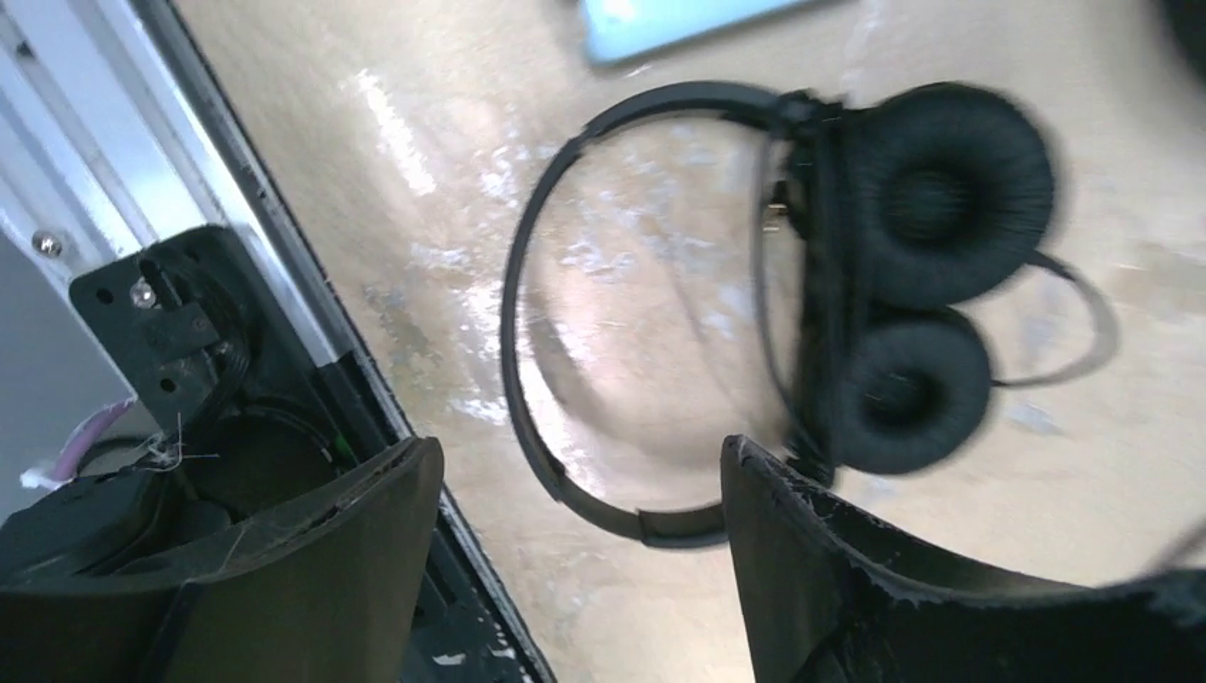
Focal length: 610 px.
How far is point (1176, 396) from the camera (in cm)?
25.1
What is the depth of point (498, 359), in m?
0.253
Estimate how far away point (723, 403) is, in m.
0.257
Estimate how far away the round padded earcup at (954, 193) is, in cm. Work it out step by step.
Physical size ~ 6.3 cm
Endpoints: (933, 86), (975, 296)
Size in pixels = sqrt((975 - 933)**2 + (296 - 86)**2) = 214 px
Depth = focal length * physical size / size in pixels = 610 * 6.3 / 214 = 18.0 cm
